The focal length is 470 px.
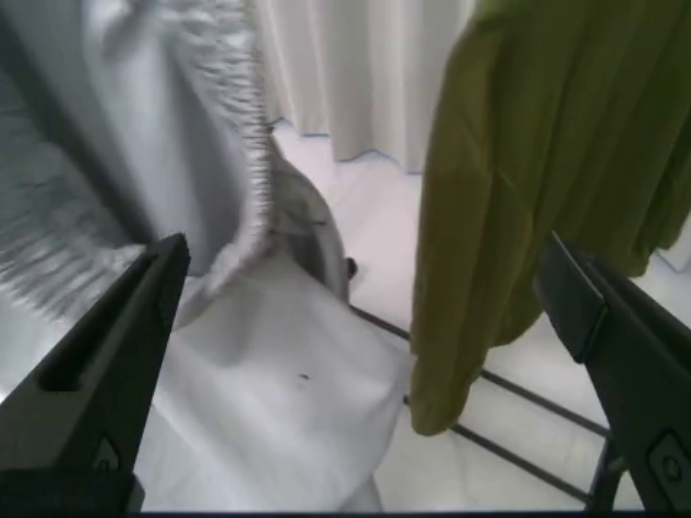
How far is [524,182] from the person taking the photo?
41.3 cm

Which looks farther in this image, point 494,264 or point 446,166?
point 494,264

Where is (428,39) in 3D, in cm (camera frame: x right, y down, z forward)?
(20.1, -54.0, 114.8)

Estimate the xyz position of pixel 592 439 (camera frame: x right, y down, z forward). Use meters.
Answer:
(0.513, 0.377, 0.983)

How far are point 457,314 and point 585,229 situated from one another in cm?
17.6

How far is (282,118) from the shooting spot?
173.7cm

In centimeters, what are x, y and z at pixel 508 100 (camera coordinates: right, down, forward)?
(12.2, -12.0, 35.4)

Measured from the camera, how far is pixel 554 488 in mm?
940

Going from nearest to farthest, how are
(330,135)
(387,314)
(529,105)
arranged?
(529,105)
(387,314)
(330,135)

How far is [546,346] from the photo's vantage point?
112.0 cm

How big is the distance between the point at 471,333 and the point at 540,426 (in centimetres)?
58.1

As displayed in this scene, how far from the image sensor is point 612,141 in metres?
0.44

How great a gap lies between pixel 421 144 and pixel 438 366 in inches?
37.74

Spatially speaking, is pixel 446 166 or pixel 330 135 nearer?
pixel 446 166

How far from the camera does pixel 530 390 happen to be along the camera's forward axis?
105.7 centimetres

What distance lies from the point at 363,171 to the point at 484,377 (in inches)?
30.49

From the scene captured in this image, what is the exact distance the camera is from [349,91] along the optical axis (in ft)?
4.59

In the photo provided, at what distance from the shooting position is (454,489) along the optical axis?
96.3cm

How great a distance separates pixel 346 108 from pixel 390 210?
344mm

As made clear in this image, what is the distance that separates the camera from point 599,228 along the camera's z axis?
1.742 feet

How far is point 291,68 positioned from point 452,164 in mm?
1230

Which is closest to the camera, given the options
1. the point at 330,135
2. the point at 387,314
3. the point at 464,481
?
the point at 464,481

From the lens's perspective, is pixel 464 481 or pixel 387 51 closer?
pixel 464 481
